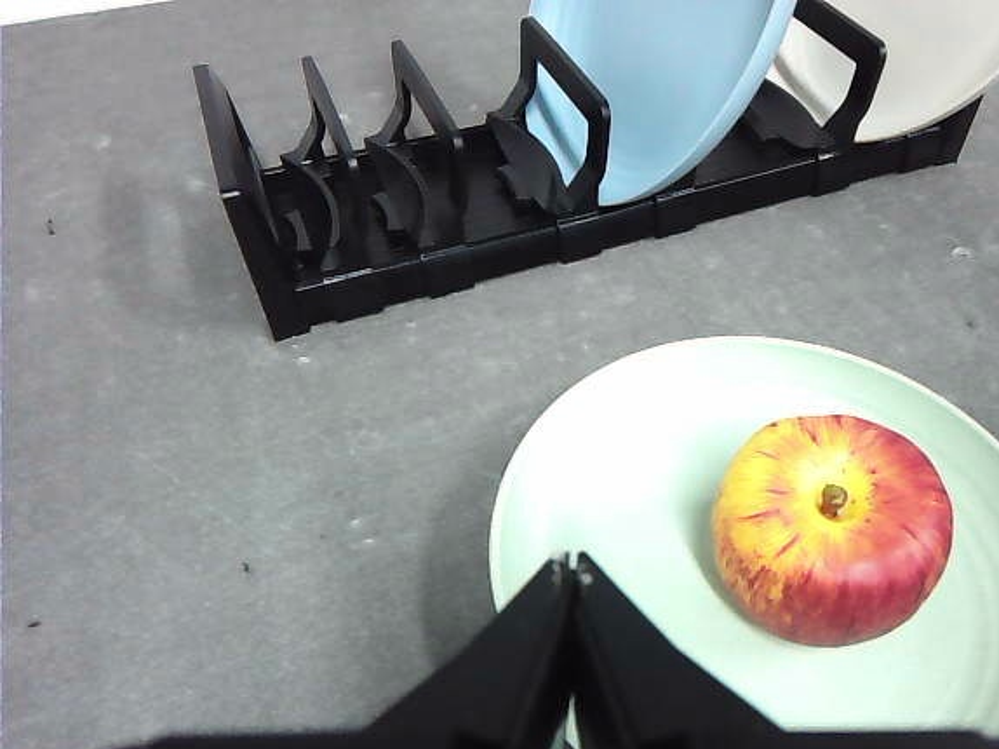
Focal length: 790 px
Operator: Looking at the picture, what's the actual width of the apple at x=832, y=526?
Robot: 7 centimetres
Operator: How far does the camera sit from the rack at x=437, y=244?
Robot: 39 centimetres
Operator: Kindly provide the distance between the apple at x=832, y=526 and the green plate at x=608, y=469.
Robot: 10 centimetres
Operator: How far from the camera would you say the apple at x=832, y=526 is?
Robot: 24 centimetres
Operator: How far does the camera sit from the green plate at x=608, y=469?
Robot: 31 centimetres
